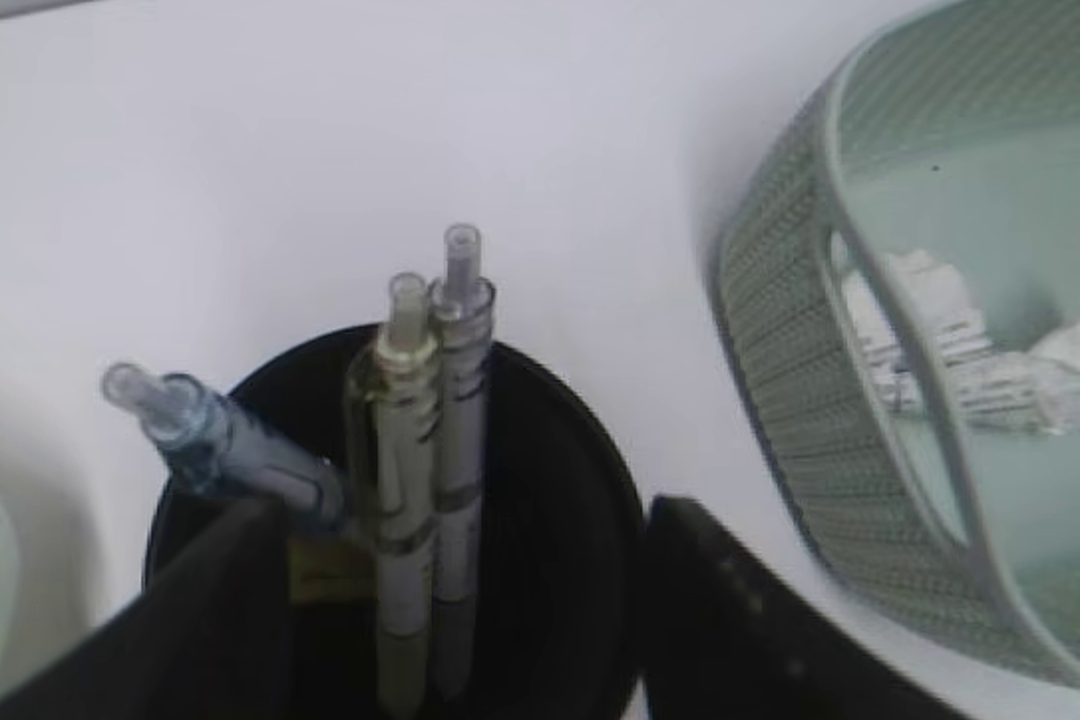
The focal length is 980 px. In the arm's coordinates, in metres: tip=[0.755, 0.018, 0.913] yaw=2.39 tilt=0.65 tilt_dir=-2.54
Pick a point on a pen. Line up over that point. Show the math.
Pen: at (215, 448)
Spot straight below the gripper: (402, 583)
Gap right in the picture ≈ -0.033 m
Gap up in the picture ≈ 0.020 m
Picture right, in the arm's axes = (cos(yaw), sin(yaw)) = (cos(2.39), sin(2.39)) = (-0.731, 0.683)
Picture up, in the arm's axes = (-sin(yaw), cos(yaw)) = (-0.683, -0.731)
Move = gap right × picture right + gap up × picture up = -0.033 × (-0.731, 0.683) + 0.020 × (-0.683, -0.731) = (0.010, -0.037) m
Goal = tip + move = (0.755, 0.018) + (0.010, -0.037) = (0.765, -0.019) m
Distance to move = √(0.010² + (-0.037)²) = 0.038 m
Lined up before moving (within 0.02 m)? 0.038 ≥ 0.02, so no
